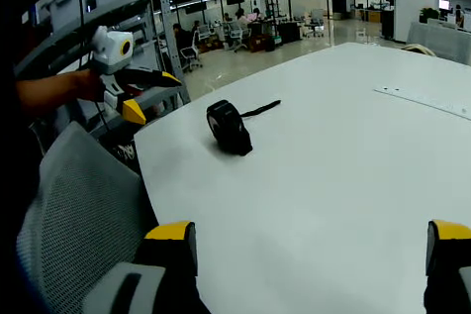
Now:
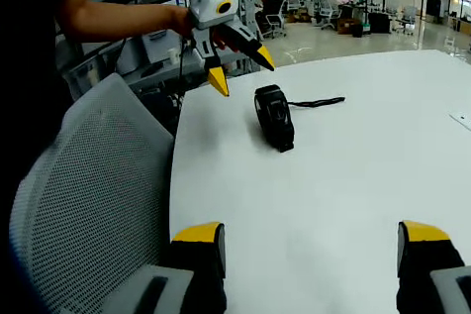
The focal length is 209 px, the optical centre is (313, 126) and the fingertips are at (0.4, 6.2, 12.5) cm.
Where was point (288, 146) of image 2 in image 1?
[247, 149]
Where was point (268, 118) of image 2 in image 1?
[223, 130]
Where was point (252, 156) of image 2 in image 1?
[217, 165]
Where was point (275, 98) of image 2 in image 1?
[227, 109]
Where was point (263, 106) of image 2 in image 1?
[218, 119]
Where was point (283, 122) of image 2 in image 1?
[238, 129]
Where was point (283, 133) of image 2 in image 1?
[240, 138]
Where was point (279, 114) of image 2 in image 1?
[234, 122]
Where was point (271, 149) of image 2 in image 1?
[232, 155]
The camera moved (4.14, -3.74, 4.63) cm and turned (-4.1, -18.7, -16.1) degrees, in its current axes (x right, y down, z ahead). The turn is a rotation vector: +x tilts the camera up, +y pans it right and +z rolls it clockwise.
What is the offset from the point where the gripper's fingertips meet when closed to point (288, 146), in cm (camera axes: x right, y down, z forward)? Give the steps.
In image 1: (247, 149)
Lens distortion: too large to triangulate
Estimated depth ≈ 33.3 cm
Right of the camera ≈ -4.1 cm
Down from the camera ≈ 3.3 cm
Offset = (right, down, depth) − fingertips = (-4.1, 3.3, 33.3) − (0.4, 6.2, 12.5) = (-4.5, -2.9, 20.8) cm
Is that point where the fingertips would close? no
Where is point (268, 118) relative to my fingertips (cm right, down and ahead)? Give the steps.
In image 1: (223, 130)
Lens distortion: too large to triangulate
Estimated depth ≈ 31.9 cm
Right of the camera = (x − centre x) × depth ÷ focal length = (268 − 313) × 31.9 ÷ 209 = -6.9 cm
Down from the camera = (y − centre y) × depth ÷ focal length = (118 − 126) × 31.9 ÷ 209 = -1.2 cm
Offset = (right, down, depth) − fingertips = (-6.9, -1.2, 31.9) − (0.4, 6.2, 12.5) = (-7.3, -7.4, 19.4) cm
Is that point where the fingertips would close? no
